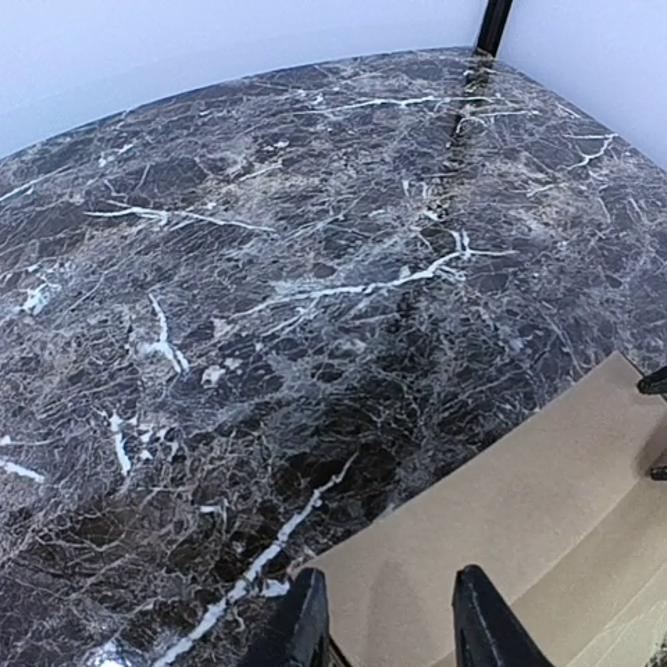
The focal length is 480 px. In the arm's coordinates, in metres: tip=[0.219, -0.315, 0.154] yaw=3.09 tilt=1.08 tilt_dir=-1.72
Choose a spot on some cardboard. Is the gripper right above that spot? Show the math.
Cardboard: at (556, 510)
Where the gripper would land: (368, 607)
Gap right in the image ≈ 0.067 m
Gap up in the image ≈ 0.033 m
Image right, in the arm's axes = (cos(yaw), sin(yaw)) = (cos(3.09), sin(3.09)) = (-0.999, 0.052)
Image up, in the arm's axes = (-sin(yaw), cos(yaw)) = (-0.052, -0.999)
Move = gap right × image right + gap up × image up = 0.067 × (-0.999, 0.052) + 0.033 × (-0.052, -0.999) = (-0.069, -0.029) m
Target = tip + move = (0.219, -0.315) + (-0.069, -0.029) = (0.150, -0.344) m
Distance to move = √((-0.069)² + (-0.029)²) = 0.075 m
Lined up (within 0.02 m)? 0.075 ≥ 0.02, so no
